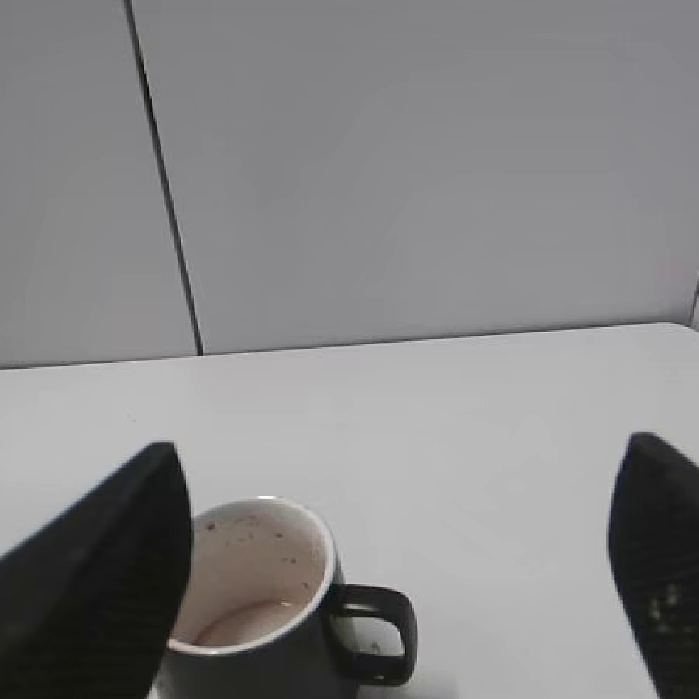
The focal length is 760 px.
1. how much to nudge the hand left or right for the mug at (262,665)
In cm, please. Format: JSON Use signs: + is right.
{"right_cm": -5.1}
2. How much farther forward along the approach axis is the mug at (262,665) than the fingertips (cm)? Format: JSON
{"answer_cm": 11.1}
